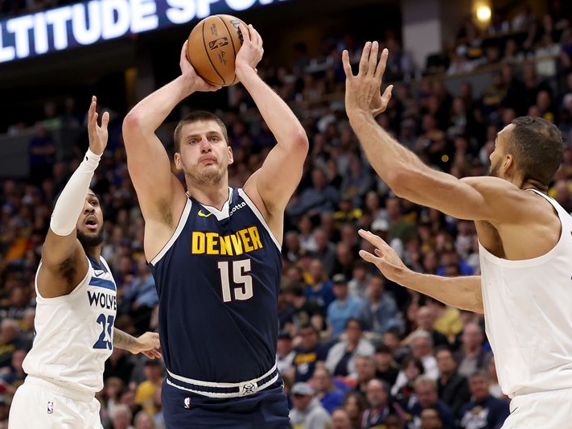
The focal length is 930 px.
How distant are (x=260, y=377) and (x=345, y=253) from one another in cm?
772

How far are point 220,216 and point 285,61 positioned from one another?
17247mm

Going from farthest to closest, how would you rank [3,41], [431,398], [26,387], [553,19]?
[3,41], [553,19], [431,398], [26,387]

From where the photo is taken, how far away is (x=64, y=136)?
21.4 metres

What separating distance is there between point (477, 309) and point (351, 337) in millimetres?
5596

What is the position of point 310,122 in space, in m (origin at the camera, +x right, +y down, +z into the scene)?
(0.44, -1.62, 16.33)

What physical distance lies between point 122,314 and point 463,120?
5.86 m

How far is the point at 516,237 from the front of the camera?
4.06 m

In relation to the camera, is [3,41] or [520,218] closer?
[520,218]

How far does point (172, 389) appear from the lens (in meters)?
4.54

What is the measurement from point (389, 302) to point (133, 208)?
737cm

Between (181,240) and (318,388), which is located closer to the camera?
(181,240)

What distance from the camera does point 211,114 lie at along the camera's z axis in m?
4.83

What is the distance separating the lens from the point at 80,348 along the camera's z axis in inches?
219

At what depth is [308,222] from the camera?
1348cm

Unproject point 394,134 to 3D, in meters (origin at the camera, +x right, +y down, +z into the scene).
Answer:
(1.78, -1.32, 15.15)

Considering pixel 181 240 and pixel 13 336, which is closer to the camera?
pixel 181 240

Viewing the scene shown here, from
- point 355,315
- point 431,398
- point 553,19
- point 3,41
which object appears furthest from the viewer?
point 3,41

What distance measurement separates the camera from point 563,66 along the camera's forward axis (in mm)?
14154

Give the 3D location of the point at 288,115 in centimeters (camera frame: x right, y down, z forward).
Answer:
(1, -50, 469)

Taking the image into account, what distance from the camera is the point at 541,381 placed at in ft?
13.0

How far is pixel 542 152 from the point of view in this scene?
4.22 metres

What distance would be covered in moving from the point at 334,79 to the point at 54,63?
7699 millimetres
